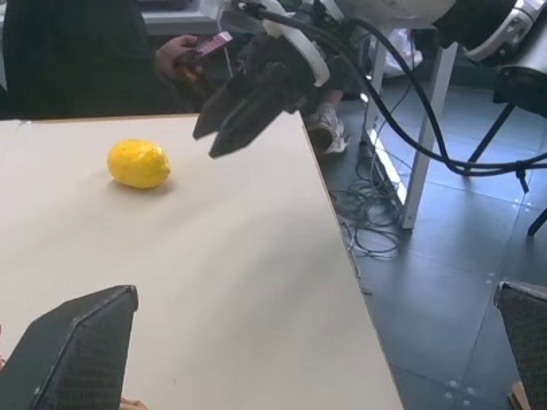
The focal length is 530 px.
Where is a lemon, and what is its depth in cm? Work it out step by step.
Pixel: (139, 163)
Edge pixels: (108, 163), (168, 163)
Size in pixels = 168 - 108 = 60 px
Physical size ~ 6.6 cm
Distance from the camera = focal length * physical size / size in pixels = 530 * 6.6 / 60 = 58.3 cm
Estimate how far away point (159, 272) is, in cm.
47.8
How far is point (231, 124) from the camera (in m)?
0.385
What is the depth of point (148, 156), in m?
0.568
